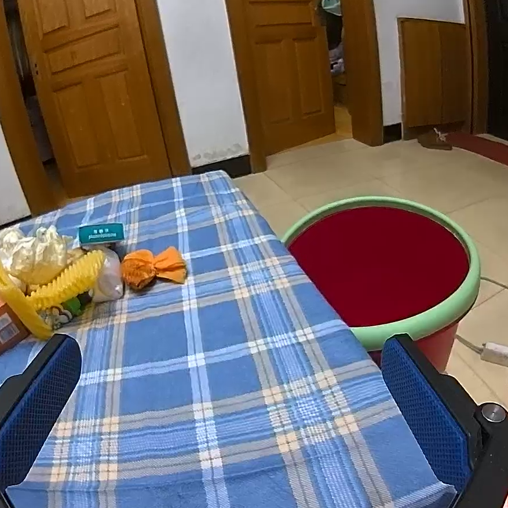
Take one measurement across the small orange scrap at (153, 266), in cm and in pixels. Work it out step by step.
Actual size ≈ 6.4 cm
Opposite edges: (122, 272), (184, 262)
Apparent size = √((184 - 122)² + (272 - 262)²) = 63 px
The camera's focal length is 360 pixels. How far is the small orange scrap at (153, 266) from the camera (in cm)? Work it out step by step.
Distance from the camera = focal length × actual size / apparent size = 360 × 6.4 / 63 = 36.6 cm
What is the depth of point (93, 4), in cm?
167.6
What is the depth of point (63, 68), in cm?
187.6
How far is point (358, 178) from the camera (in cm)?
184.2
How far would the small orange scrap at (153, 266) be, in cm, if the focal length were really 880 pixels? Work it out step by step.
Distance from the camera = focal length × actual size / apparent size = 880 × 6.4 / 63 = 89.4 cm
